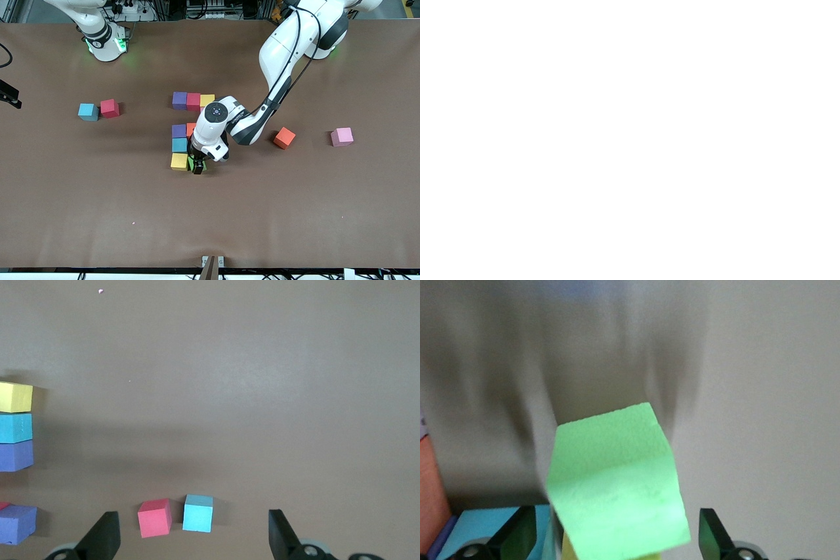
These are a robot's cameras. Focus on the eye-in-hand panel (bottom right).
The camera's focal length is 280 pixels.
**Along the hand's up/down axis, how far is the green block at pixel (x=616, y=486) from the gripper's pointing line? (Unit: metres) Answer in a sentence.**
In the wrist camera image, the vertical offset of the green block at pixel (x=616, y=486) from the gripper's pointing line is 0.036 meters up.

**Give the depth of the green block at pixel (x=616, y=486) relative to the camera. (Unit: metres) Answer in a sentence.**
Relative to the camera, the green block at pixel (x=616, y=486) sits at a depth of 0.121 meters.

